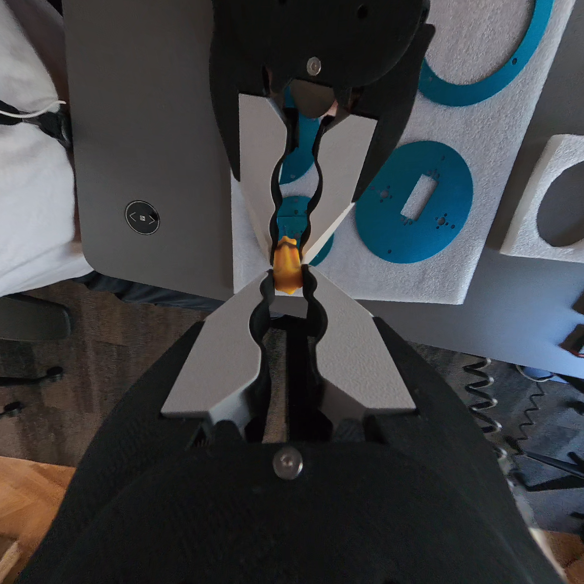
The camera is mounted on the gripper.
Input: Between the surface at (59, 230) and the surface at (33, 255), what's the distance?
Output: ~3.5 cm
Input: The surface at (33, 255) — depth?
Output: Somewhere near 24.9 cm.
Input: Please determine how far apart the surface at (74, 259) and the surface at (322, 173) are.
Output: They're about 33.7 cm apart.
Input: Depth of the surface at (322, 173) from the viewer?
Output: 13.3 cm from the camera.
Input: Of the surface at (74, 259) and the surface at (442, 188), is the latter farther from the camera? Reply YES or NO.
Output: NO
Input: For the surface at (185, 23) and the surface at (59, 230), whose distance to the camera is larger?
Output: Probably the surface at (59, 230).
